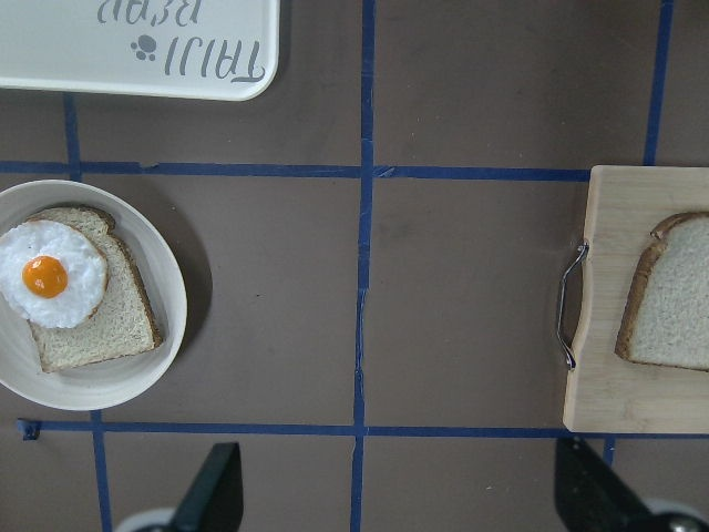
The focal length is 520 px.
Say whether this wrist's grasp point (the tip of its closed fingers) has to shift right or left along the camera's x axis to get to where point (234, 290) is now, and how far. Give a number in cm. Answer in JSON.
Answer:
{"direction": "left", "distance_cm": 12.0}

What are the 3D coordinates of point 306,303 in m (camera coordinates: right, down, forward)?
(-0.045, 0.033, 0.456)

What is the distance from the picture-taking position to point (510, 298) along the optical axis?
0.46 metres

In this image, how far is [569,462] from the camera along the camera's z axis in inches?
5.31

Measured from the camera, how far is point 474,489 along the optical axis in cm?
49.4

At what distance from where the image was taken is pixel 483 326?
46.1cm

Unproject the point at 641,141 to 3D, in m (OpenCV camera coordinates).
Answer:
(0.238, -0.104, 0.429)

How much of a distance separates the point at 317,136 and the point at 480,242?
0.17 m

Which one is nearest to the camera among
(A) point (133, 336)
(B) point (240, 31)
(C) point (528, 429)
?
(B) point (240, 31)

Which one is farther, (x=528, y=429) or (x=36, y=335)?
(x=528, y=429)

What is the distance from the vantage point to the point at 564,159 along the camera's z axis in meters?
0.43

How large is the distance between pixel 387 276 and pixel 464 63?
186 mm

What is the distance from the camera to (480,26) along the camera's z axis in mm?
410

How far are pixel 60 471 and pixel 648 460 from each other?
0.56m

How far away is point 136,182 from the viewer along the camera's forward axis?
0.43 metres

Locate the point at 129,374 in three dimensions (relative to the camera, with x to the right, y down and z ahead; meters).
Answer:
(-0.202, 0.096, 0.456)

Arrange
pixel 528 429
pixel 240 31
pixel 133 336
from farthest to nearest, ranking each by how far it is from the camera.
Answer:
pixel 528 429
pixel 133 336
pixel 240 31

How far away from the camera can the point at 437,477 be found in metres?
0.49

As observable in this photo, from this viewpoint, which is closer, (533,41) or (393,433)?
(533,41)

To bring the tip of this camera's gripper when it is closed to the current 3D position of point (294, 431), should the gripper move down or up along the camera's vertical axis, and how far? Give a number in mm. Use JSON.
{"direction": "down", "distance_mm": 97}

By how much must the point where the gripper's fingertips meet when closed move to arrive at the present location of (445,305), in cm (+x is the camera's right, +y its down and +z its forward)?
(6.7, -2.3, 29.6)

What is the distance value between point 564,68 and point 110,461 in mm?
535

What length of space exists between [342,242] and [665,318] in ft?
0.92

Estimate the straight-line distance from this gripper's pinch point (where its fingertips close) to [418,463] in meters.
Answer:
0.36

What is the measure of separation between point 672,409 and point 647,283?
130 mm

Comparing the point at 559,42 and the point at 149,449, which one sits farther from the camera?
the point at 149,449

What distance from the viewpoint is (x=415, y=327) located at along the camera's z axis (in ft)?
1.51
